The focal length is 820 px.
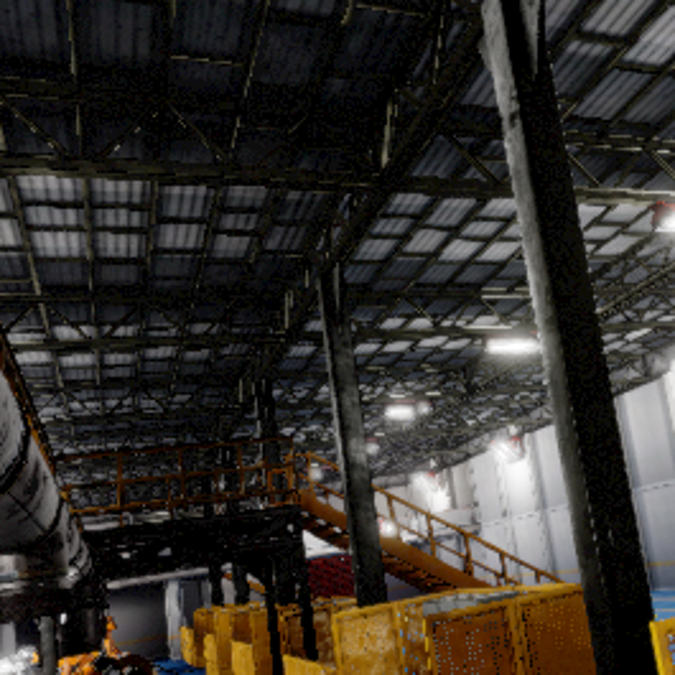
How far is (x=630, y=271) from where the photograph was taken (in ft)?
65.7

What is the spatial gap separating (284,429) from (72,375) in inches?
524

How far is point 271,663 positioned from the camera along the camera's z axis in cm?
1892

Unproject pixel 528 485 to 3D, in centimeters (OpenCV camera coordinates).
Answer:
(981, 756, 3983)

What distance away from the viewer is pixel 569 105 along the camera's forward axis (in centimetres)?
1222

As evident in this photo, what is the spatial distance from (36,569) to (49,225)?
10.9 metres

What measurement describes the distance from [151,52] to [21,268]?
7365mm

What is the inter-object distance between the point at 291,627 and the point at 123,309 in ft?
26.7

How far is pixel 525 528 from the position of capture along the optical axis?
1585 inches

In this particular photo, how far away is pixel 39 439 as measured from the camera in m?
13.2

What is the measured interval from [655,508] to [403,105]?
23.0 meters

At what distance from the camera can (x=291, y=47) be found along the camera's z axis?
422 inches

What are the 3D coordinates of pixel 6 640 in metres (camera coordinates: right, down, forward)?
(-15.18, 14.80, 42.86)

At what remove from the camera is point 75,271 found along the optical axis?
17191 mm

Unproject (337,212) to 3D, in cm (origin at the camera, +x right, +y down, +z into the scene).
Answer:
(16, -209, 1463)

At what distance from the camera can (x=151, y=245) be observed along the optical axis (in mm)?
16097

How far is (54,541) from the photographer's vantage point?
5.27 meters

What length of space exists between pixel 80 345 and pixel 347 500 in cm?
700
